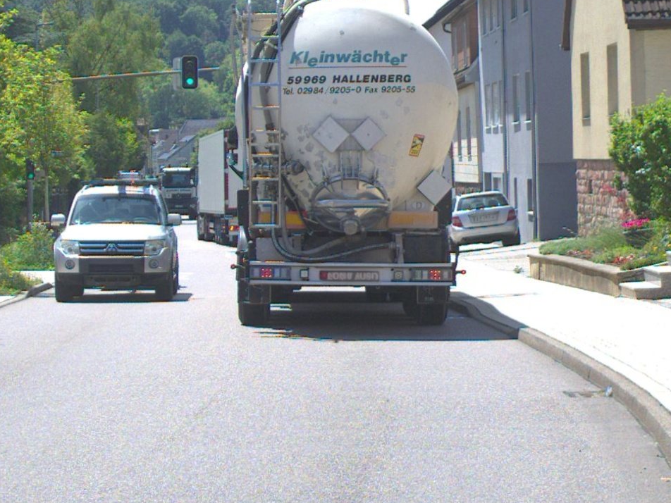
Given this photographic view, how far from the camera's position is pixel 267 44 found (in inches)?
1156

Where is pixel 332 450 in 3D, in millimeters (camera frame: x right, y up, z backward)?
(-20, -1185, -14495)

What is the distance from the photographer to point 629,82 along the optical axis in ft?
157

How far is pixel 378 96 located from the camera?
1036 inches

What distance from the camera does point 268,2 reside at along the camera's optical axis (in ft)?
87.3

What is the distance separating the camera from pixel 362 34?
86.8ft

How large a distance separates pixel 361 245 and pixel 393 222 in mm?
438

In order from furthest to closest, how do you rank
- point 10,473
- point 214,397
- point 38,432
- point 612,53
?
point 612,53 > point 214,397 > point 38,432 > point 10,473

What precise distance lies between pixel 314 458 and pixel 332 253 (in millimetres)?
12489

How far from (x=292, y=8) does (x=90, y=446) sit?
12.9 m

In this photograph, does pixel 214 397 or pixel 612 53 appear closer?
pixel 214 397

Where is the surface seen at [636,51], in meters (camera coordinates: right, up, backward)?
(5.93, 3.93, -47.74)

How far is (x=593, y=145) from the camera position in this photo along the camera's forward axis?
6001 cm

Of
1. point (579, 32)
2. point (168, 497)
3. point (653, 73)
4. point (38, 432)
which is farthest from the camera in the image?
point (579, 32)

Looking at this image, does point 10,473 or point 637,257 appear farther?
point 637,257

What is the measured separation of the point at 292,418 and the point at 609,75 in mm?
35964

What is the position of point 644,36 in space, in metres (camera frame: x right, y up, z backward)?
(5.86, 4.06, -45.91)

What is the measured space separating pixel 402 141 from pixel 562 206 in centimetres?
3409

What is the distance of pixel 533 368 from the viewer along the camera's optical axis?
21184 mm

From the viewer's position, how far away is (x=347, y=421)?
16242 mm

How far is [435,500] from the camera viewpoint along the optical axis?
12.2m

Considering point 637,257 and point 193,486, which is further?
point 637,257

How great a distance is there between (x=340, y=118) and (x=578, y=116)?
34.2 meters
